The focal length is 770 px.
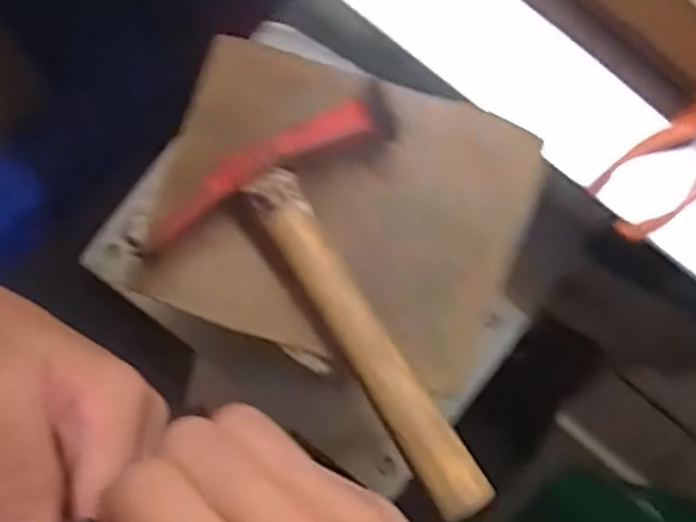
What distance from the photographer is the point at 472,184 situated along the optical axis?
1.324ft

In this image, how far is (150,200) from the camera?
413 mm

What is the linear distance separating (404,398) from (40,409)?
18.8 centimetres

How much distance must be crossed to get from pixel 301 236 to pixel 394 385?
86mm

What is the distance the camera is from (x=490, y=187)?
402mm

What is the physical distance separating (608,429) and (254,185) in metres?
0.88

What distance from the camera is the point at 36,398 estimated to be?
237 mm

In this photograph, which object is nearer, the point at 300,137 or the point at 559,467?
the point at 300,137

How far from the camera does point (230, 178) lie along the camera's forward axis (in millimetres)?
388

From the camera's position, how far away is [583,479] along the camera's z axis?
1143 mm

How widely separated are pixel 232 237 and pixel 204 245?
0.02 metres

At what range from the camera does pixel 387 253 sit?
0.40 m

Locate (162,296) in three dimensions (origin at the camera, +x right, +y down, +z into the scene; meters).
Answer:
(-0.098, 0.019, 0.405)

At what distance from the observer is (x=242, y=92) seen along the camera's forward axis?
1.346ft

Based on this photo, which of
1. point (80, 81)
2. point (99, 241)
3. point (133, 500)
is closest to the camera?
point (133, 500)

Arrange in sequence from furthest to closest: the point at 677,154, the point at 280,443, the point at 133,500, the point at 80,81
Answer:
the point at 80,81
the point at 677,154
the point at 280,443
the point at 133,500

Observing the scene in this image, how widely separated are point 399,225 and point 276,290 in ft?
0.24

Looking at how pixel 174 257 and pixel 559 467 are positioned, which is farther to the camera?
pixel 559 467

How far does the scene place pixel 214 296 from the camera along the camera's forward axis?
15.74 inches

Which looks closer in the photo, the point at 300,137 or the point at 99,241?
the point at 300,137

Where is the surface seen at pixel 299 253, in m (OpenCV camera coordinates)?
(-0.024, -0.004, 0.384)

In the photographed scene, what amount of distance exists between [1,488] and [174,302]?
0.19m

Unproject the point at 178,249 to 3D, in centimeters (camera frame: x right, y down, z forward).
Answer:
(-8.8, -0.6, 40.0)
